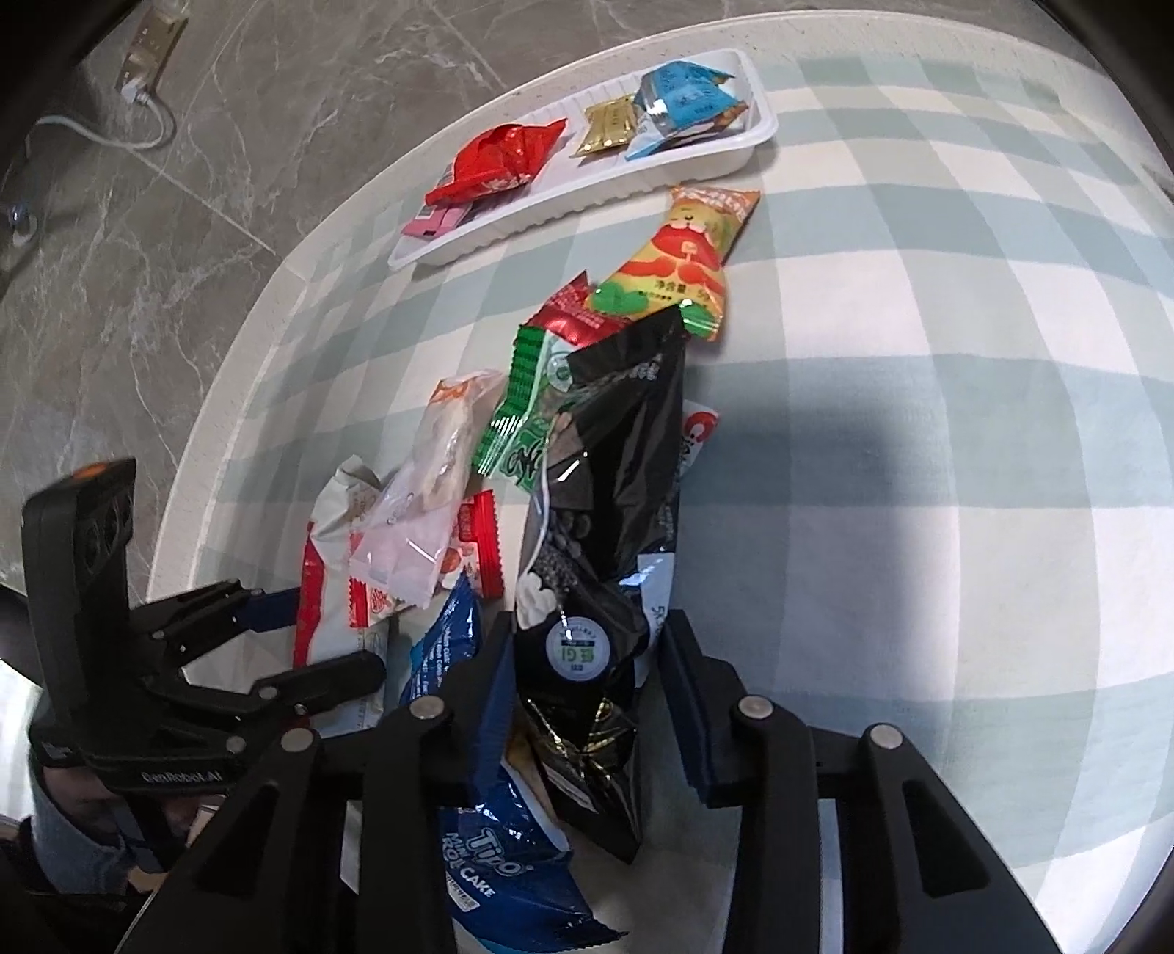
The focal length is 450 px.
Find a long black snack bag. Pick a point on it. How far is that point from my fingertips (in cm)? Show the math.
Where the fingertips would meet: pixel (592, 630), depth: about 12.9 cm
Long black snack bag: pixel (601, 525), depth: about 10.9 cm
Ahead = object depth - fingertip depth = 10.9 - 12.9 = -2.0 cm
Right of the fingertips: about 0.2 cm
Down from the fingertips: about -3.2 cm
Total distance = sqrt(ahead^2 + right^2 + down^2) = sqrt((-2.0)^2 + 0.2^2 + (-3.2)^2) = 3.8 cm
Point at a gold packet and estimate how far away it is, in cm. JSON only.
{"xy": [609, 120], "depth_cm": 23.5}
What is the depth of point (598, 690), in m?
0.10
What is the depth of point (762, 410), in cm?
13.9
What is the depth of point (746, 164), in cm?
18.2
